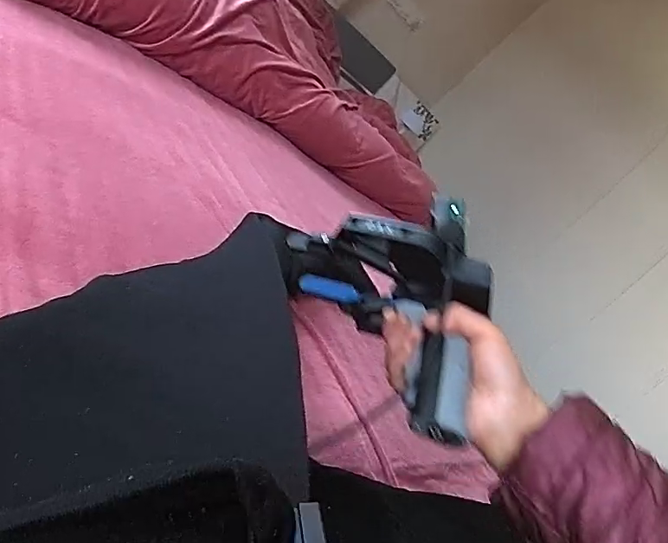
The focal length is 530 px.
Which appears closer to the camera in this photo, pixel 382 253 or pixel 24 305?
pixel 24 305

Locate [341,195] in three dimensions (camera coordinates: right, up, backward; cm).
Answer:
(2.0, 18.8, -131.1)

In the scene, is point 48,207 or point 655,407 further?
point 655,407

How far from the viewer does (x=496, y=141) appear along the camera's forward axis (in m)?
2.46

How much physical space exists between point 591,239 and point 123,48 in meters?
1.86

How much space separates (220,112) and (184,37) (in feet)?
0.62

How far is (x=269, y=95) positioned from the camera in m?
1.22

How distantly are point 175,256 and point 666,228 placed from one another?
2.02 metres

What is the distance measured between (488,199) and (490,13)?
1.00 metres

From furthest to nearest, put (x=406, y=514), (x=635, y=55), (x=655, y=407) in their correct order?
(x=635, y=55)
(x=655, y=407)
(x=406, y=514)

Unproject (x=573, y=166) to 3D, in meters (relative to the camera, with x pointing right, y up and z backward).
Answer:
(1.058, 0.497, -2.179)

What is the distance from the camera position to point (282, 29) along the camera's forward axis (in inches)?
52.59

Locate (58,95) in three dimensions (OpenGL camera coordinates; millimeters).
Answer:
(-330, 234, -579)

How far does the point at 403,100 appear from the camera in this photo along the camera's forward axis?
2.47m

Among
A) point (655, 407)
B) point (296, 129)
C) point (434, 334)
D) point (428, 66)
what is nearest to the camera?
point (434, 334)

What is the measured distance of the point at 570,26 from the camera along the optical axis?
2341mm

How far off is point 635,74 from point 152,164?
2.31 meters

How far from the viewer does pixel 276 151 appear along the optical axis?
3.794ft

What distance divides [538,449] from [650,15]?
105.01 inches

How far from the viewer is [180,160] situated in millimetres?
703

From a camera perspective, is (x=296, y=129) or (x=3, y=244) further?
(x=296, y=129)

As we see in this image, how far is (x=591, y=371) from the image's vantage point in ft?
6.20

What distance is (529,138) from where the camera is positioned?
235.0 cm
